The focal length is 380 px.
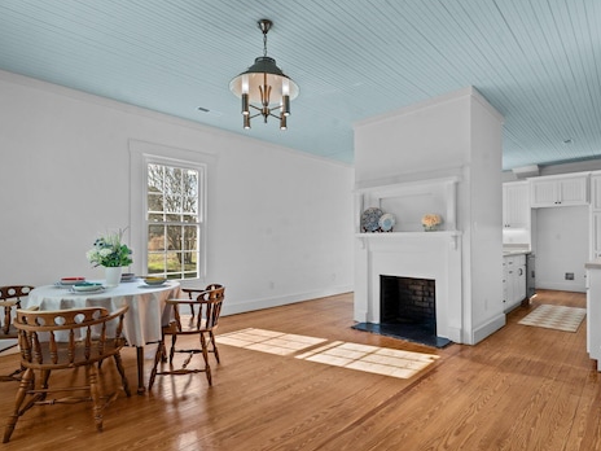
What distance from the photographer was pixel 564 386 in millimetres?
3055

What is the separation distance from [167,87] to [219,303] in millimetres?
2657

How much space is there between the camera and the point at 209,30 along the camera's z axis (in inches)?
128

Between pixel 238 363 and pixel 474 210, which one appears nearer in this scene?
pixel 238 363

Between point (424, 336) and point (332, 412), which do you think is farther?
point (424, 336)

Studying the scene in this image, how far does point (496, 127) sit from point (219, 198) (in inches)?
162

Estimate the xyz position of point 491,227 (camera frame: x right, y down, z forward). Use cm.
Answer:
(249, 3, 496)

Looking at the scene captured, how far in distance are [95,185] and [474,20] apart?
438 cm

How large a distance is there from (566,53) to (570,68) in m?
0.39

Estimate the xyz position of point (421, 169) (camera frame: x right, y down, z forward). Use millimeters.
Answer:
(1533, -707, 4847)

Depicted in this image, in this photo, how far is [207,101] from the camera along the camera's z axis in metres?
4.90

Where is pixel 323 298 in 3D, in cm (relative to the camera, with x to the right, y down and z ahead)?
(46, 149, 770)

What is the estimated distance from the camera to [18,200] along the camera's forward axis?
4.13 meters

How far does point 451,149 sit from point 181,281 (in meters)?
4.01

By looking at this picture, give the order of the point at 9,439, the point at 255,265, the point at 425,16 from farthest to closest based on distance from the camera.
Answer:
the point at 255,265 > the point at 425,16 > the point at 9,439

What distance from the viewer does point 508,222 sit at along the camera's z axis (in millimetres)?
8701

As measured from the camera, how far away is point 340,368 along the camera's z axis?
11.6ft

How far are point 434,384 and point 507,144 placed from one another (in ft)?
17.5

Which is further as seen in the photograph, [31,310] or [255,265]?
[255,265]

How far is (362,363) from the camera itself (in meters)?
3.69

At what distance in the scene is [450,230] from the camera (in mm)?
4453

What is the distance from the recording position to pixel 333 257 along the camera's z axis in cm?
823

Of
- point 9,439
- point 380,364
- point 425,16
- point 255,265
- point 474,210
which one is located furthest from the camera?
point 255,265
